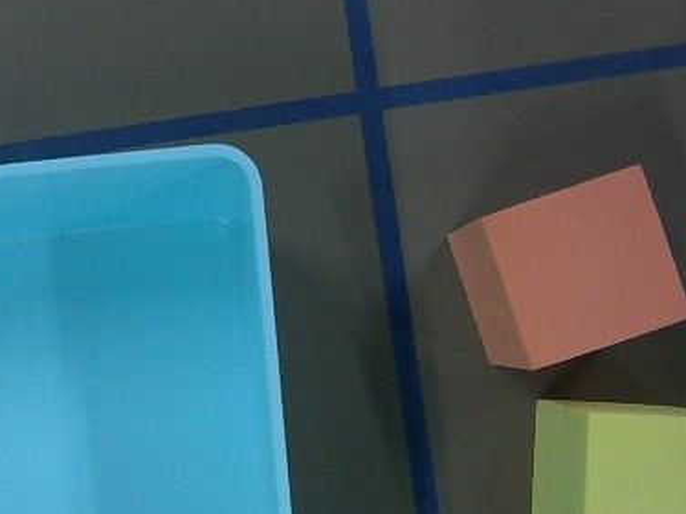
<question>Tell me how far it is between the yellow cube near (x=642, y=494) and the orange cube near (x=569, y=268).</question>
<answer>approx 8.8 centimetres</answer>
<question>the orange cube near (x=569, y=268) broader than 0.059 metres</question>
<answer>Yes.</answer>
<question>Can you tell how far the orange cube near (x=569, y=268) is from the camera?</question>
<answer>Roughly 31.7 centimetres.</answer>
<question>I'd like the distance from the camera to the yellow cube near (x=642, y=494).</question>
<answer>It's 31.5 centimetres away.</answer>
